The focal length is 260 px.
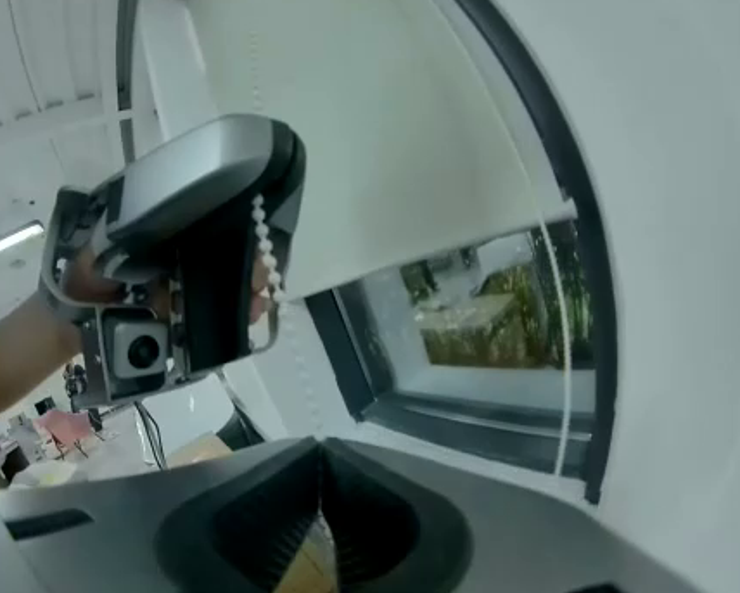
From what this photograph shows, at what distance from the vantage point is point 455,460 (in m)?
0.61

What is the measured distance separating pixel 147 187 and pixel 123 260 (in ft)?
0.15

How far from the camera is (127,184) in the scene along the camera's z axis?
0.221 ft

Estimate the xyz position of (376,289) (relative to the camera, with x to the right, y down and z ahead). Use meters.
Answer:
(0.025, -0.028, 1.044)

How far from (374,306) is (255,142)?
3.154ft

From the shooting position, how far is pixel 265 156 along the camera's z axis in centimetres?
7.0

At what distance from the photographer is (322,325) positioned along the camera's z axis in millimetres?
858

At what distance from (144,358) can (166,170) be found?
0.307 feet

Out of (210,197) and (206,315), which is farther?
(206,315)

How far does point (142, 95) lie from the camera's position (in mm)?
1075

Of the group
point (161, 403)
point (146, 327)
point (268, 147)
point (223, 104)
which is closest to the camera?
point (268, 147)

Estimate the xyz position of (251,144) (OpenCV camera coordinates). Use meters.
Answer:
(-0.034, -0.047, 0.067)

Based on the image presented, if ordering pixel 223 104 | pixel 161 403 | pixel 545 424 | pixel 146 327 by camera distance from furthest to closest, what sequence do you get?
pixel 161 403 > pixel 223 104 > pixel 545 424 > pixel 146 327

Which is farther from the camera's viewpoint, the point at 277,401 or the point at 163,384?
the point at 277,401

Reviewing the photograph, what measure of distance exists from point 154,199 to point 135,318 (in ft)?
0.23

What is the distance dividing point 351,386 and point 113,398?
86.3cm

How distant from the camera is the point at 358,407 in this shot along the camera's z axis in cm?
91.1

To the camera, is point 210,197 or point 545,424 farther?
point 545,424

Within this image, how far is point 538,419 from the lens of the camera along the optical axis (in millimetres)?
593

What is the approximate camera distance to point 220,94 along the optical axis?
26.56 inches

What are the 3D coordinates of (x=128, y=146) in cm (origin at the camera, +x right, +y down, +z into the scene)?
(-197.4, -134.0, 147.8)

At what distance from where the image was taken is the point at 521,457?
1.713 ft
